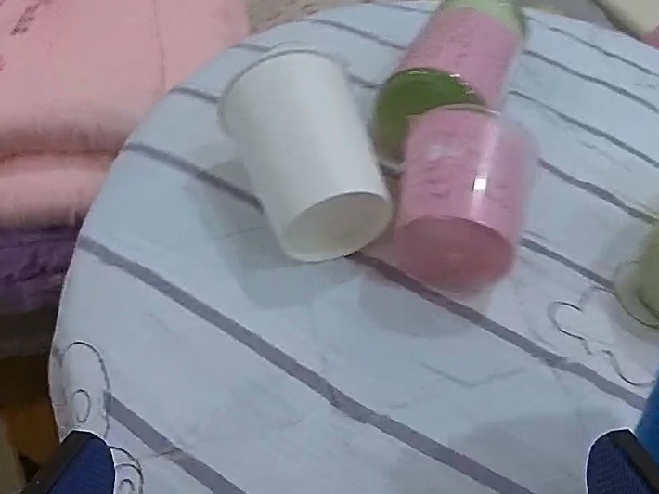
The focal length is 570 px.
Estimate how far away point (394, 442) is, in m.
0.216
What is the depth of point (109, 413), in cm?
21.8
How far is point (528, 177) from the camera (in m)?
0.262
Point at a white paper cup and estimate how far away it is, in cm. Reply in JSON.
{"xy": [290, 114], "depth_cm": 25.1}
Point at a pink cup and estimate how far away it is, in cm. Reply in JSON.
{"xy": [470, 164], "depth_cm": 24.1}
